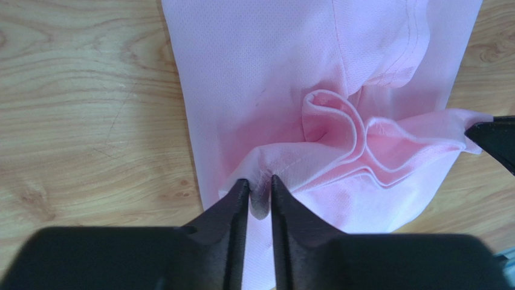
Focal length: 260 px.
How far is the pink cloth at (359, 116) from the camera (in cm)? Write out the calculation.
True size ≈ 21.5 cm
Opposite edges: (187, 116), (491, 116)
Size in pixels = 491 - 187 = 304 px
Distance = focal length × true size / size in pixels = 260 × 21.5 / 304 = 18.4 cm
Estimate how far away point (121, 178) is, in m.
0.177
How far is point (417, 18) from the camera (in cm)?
17.0
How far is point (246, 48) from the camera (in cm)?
15.2
